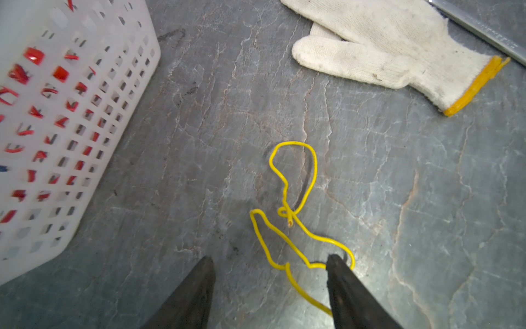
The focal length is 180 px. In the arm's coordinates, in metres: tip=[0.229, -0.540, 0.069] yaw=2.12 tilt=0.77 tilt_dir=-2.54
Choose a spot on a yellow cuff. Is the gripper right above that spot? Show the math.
Yellow cuff: pixel (476, 87)
Spot straight below the gripper: (268, 253)
Offset right in the image ≈ 0.181 m
Offset up in the image ≈ 0.125 m
Image right, in the arm's axes = (cos(yaw), sin(yaw)) = (cos(2.12), sin(2.12)) = (-0.522, 0.853)
Image up, in the arm's axes = (-sin(yaw), cos(yaw)) = (-0.853, -0.522)
Move = offset right · image right + offset up · image up = 0.181 · (-0.522, 0.853) + 0.125 · (-0.853, -0.522) = (-0.201, 0.089) m
New position = tip + move = (0.229, -0.540) + (-0.201, 0.089) = (0.028, -0.451) m
Length of the move = √((-0.201)² + 0.089²) = 0.220 m
Lined up (within 0.02 m)? 0.220 ≥ 0.02, so no
